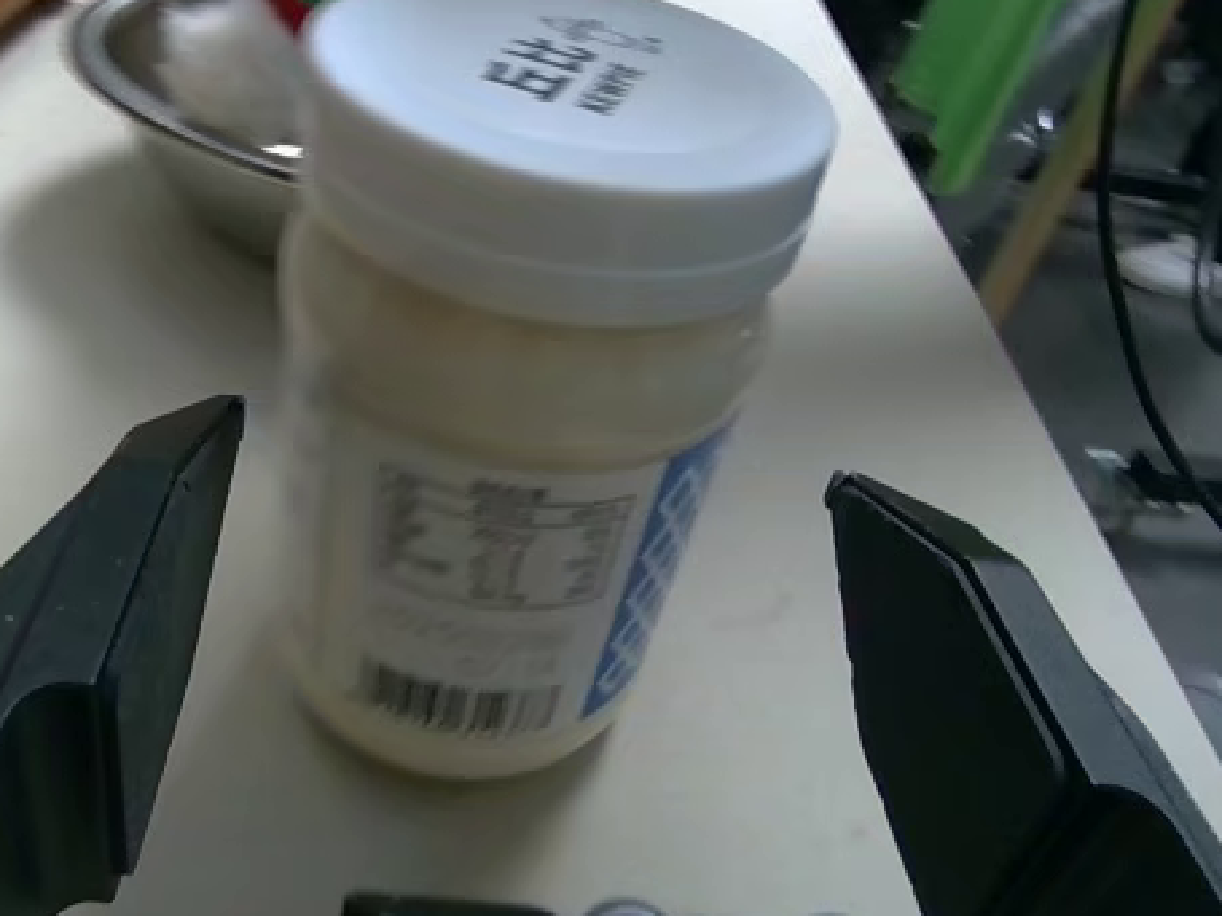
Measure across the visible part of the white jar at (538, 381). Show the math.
Real size ≈ 5.4 cm
Edges: (288, 355), (734, 402)
Size in pixels = √((734 − 288)² + (402 − 355)²) = 448 px
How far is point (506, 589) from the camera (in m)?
0.132
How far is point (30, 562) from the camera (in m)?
0.077
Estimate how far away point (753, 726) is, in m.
0.177
